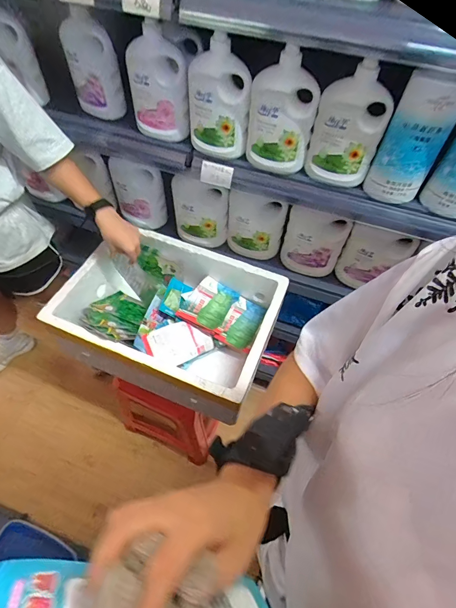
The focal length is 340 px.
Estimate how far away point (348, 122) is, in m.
0.604
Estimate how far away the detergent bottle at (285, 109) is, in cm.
65.9
